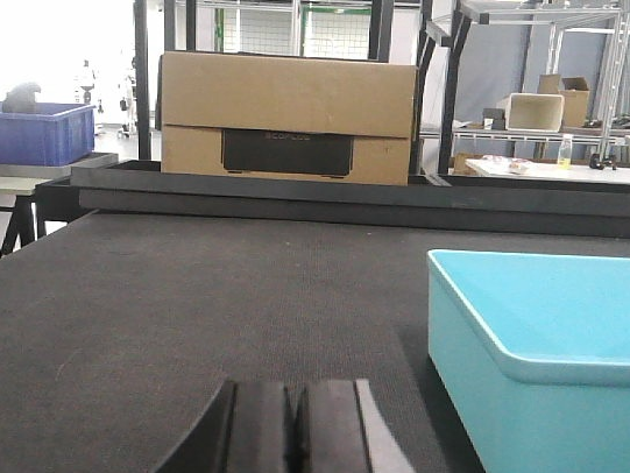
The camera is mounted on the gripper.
In this image, the depth of the cardboard box is roughly 1.07 m.
The estimated length of the cardboard box is 0.47 m.
In reality, the cardboard box is 0.22 m wide.
Seen from the camera, the raised dark rail lies at a depth of 1.06 m.
Between the dark blue crate and the raised dark rail, the distance is 1.24 m.
In camera coordinates, the dark blue crate has a depth of 1.78 m.
